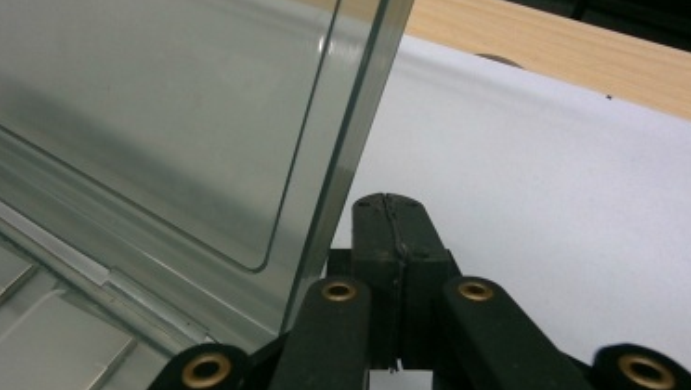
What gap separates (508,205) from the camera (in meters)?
0.152

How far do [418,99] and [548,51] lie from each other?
11.2cm

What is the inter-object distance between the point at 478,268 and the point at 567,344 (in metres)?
0.035

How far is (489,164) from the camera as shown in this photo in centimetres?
16.2

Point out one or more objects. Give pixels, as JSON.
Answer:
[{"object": "raised lid", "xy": [142, 112]}]

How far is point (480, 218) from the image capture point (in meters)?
0.149

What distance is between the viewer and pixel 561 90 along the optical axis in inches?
7.22

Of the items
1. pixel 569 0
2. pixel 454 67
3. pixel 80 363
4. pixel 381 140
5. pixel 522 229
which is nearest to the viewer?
pixel 80 363

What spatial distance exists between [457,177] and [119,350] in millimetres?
130

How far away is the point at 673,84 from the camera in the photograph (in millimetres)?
222

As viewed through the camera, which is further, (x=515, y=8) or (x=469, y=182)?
(x=515, y=8)

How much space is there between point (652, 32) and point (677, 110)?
1.372 meters

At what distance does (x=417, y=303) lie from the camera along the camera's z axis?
76 mm

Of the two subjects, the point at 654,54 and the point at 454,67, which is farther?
the point at 654,54

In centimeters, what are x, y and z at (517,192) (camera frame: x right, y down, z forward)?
(6.6, -0.1, 15.5)

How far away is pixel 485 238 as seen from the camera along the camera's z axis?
144mm

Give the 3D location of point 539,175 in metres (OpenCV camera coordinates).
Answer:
(0.077, -0.008, 0.159)

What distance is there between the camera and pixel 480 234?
0.476ft
